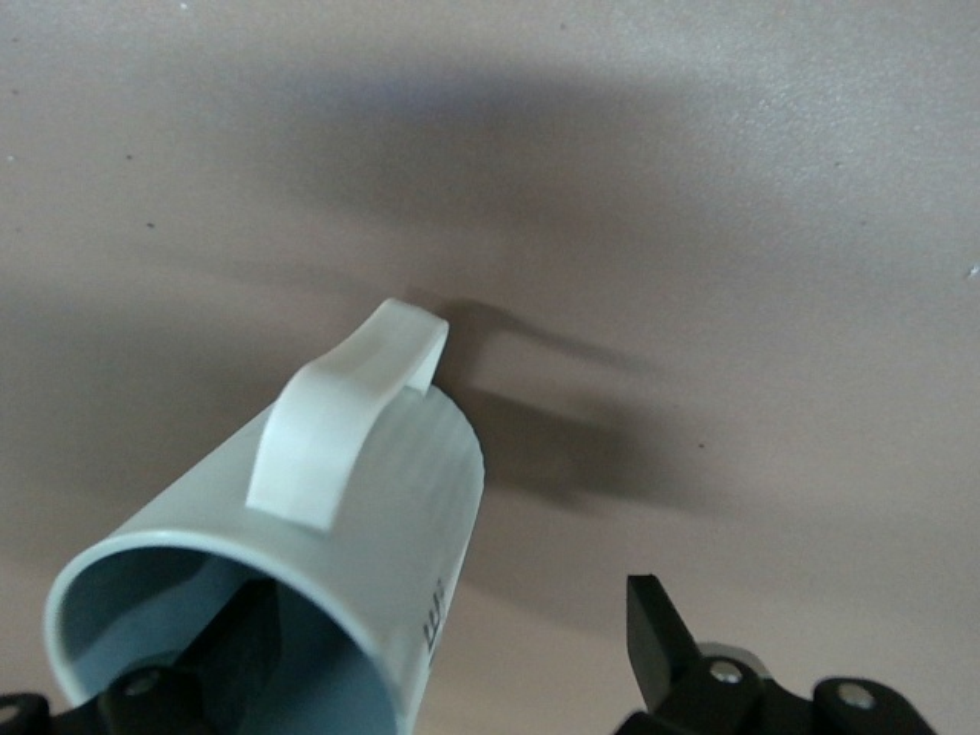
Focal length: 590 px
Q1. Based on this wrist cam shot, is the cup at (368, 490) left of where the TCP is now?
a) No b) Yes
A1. b

